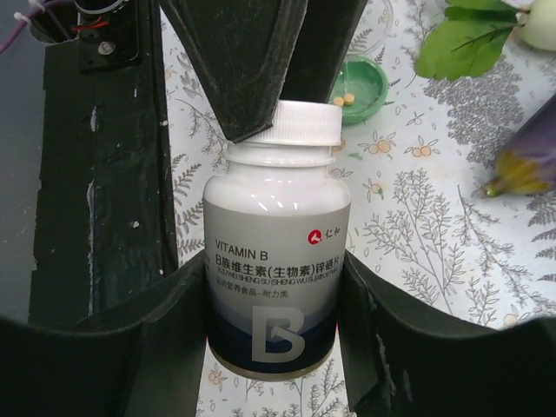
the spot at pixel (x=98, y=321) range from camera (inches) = 2.8
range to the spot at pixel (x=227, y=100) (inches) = 3.6
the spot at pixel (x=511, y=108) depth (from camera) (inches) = 12.1
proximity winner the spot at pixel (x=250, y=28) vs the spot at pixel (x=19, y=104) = spot at pixel (x=250, y=28)
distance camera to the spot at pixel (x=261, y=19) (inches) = 3.2
